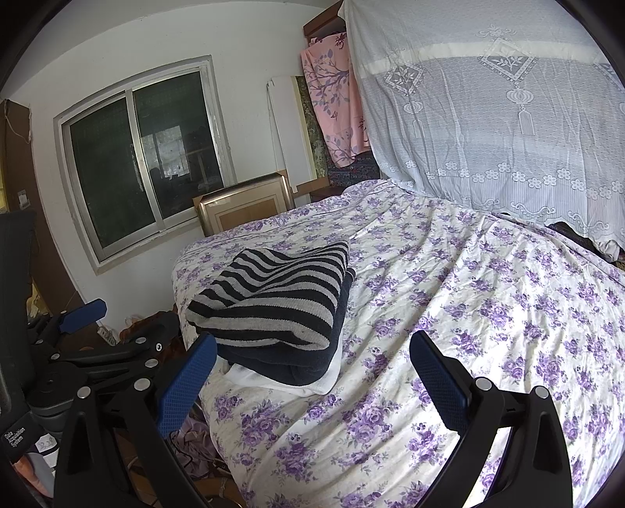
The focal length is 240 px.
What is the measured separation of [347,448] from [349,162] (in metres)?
1.483

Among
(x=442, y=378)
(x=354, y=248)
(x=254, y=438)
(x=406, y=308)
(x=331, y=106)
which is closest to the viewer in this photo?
(x=442, y=378)

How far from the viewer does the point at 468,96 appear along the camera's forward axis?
0.539m

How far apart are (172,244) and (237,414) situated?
1483 millimetres

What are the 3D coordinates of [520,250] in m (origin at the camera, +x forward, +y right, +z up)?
(0.456, 0.536, 0.041)

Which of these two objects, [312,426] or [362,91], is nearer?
[312,426]

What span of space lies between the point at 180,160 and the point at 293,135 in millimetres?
797

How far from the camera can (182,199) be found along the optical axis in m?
1.421

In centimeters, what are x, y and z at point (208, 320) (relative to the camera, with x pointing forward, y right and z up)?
(27.1, -13.0, -6.6)

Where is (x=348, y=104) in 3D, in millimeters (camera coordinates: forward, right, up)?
(1177, 197, 945)

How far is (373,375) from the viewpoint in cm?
31.2

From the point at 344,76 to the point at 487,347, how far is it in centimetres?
148.8

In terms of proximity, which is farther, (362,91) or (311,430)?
(362,91)

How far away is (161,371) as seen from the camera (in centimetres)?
7.4

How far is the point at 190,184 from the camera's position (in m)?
1.416

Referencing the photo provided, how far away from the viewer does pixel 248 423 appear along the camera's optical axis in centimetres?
26.3

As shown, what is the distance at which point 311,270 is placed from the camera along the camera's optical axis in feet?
1.005

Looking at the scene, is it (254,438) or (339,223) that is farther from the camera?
(339,223)

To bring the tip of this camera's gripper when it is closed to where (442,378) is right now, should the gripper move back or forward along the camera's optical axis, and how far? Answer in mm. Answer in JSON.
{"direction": "back", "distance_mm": 50}

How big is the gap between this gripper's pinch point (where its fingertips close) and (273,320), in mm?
121

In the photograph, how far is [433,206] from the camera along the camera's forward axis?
77.8 cm

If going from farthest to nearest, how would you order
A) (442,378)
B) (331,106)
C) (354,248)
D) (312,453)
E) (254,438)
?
(331,106), (354,248), (254,438), (312,453), (442,378)

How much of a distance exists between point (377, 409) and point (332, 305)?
0.146m

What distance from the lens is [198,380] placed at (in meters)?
0.087

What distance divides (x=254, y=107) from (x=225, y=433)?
5.524 feet

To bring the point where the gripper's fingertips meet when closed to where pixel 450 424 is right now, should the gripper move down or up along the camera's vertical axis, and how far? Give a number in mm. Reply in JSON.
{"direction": "down", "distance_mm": 23}

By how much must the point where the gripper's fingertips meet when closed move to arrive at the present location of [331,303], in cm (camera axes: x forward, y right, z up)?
(13.4, 1.7, -0.5)
